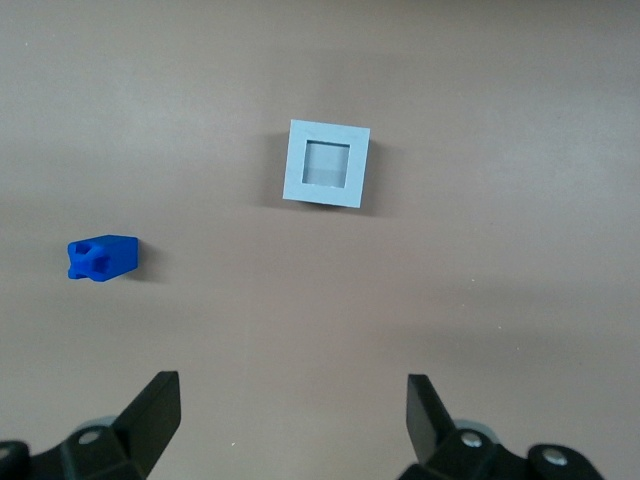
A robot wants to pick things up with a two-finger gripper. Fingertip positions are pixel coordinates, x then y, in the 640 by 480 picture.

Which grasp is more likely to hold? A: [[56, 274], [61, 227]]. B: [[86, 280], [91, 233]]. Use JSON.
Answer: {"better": "B", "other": "misses"}

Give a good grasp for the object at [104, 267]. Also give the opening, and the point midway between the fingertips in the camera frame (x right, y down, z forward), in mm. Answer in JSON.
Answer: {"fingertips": [[96, 283], [98, 233]], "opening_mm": 66, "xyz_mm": [-288, 23, 486]}

